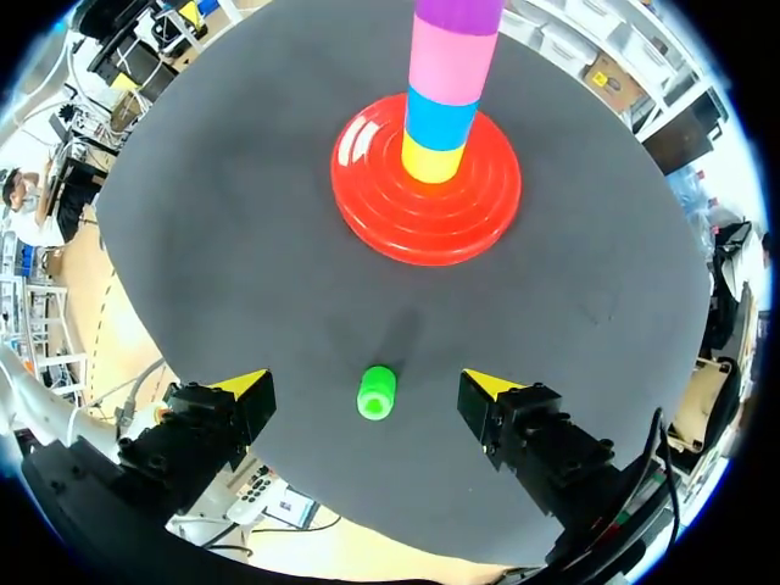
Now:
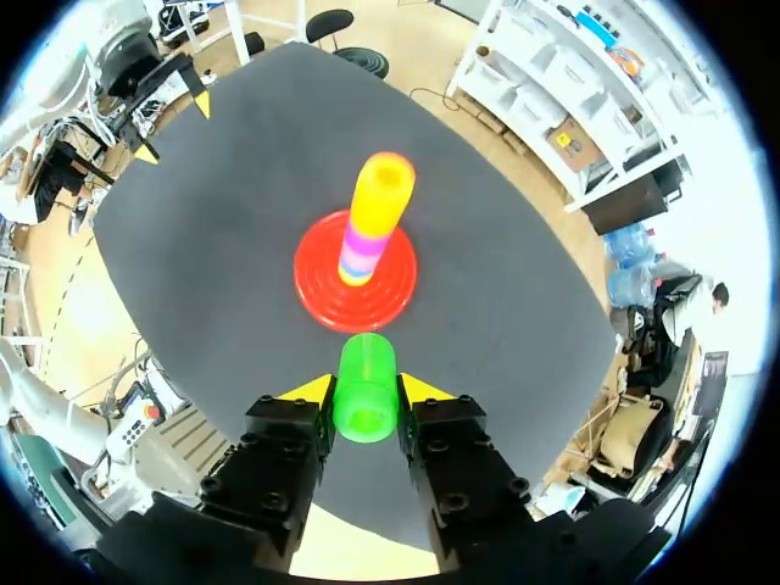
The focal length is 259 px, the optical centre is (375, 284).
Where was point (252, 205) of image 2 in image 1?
[267, 123]
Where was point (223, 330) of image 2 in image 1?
[232, 293]
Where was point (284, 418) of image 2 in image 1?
on the gripper
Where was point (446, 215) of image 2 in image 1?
[529, 108]
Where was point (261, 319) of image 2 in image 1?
[286, 267]
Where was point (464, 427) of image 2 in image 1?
on the gripper
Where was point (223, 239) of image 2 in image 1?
[230, 170]
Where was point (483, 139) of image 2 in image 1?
hidden
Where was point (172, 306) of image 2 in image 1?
[170, 273]
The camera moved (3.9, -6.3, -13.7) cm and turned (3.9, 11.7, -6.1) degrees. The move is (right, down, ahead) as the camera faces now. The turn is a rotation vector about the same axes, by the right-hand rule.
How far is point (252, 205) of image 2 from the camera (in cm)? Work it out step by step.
Same point in image 1: (267, 123)
Lens distortion: too large to triangulate
Estimated depth ≈ 36.1 cm
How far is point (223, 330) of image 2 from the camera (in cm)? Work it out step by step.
Same point in image 1: (232, 293)
Lens distortion: too large to triangulate
Estimated depth ≈ 33.3 cm
